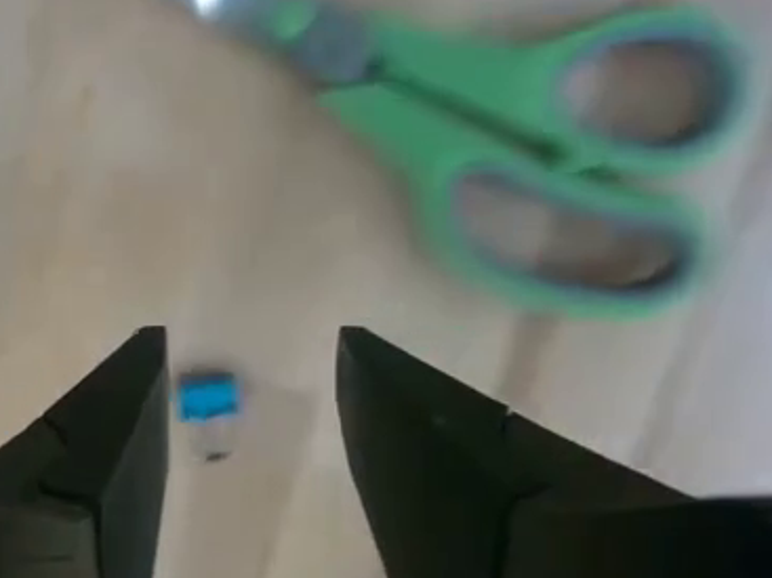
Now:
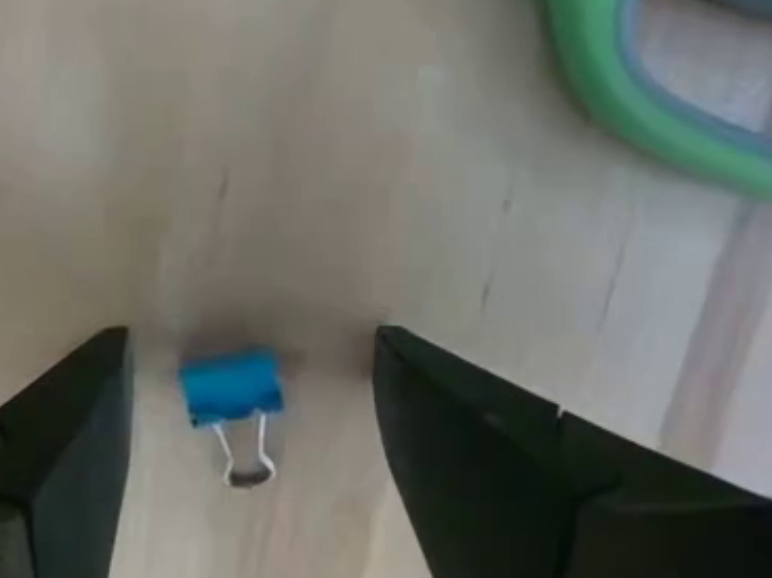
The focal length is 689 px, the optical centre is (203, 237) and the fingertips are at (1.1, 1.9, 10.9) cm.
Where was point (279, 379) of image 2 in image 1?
[238, 395]
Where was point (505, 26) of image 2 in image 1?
[380, 198]
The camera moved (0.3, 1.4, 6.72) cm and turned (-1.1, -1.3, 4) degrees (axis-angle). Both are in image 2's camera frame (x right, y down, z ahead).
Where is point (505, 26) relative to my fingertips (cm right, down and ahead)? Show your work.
Match in image 1: (380, 198)
Lens distortion: small
Corrected for the turn = (380, 198) rotated by (1.1, 1.3, -4) degrees = (393, 172)
Parallax in y = 172 − 26 = 146 px
Pixels from centre = 172 − 237 = -65 px
Depth = (focal length × move down − pixels from centre × move ahead) ÷ parallax = (689 × 1.4 − (-65) × 6.72) ÷ 146 = (964.6 − (-436.8)) ÷ 146 = 1401.4 ÷ 146 = 9.6 cm
Right of the camera = (x − centre x) × depth ÷ focal length = (505 − 203) × 9.6 ÷ 689 = 4.2 cm
Down from the camera = (y − centre y) × depth ÷ focal length = (26 − 237) × 9.6 ÷ 689 = -2.9 cm
Offset = (right, down, depth) − fingertips = (4.2, -2.9, 9.6) − (1.1, 1.9, 10.9) = (3.1, -4.8, -1.3) cm
Between the fingers? no
